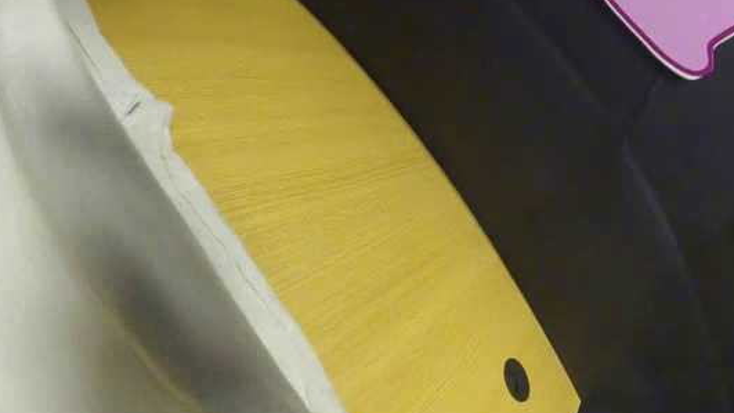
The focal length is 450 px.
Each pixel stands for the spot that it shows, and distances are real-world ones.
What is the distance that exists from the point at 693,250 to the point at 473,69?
1.107 feet

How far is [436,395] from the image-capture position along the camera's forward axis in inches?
13.09

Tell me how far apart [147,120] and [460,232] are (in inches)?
14.83

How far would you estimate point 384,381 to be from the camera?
0.305 m

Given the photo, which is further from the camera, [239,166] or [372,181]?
[372,181]

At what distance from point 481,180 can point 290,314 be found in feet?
1.152

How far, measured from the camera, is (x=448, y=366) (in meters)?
0.368

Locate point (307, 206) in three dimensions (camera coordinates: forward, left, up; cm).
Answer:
(37.3, 5.0, 0.1)

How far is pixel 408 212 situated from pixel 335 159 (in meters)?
0.102

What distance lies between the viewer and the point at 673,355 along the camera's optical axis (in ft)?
1.413

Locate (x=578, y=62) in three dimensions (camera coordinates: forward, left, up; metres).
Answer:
(0.413, -0.219, 0.184)

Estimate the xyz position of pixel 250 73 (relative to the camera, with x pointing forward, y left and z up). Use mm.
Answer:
(434, 116, 161)

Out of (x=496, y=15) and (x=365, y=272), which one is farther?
(x=496, y=15)

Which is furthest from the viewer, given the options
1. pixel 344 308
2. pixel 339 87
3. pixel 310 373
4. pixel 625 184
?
pixel 339 87

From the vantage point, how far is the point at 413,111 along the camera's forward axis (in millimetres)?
580

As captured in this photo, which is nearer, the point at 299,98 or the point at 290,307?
the point at 290,307

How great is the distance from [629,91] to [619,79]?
0.017m

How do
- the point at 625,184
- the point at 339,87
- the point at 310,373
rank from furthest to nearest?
1. the point at 339,87
2. the point at 625,184
3. the point at 310,373

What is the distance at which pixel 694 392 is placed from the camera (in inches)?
16.36

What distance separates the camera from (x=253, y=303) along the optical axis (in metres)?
0.266

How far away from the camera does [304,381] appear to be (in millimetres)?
254

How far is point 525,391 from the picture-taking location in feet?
1.436

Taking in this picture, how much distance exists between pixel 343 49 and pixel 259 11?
141mm
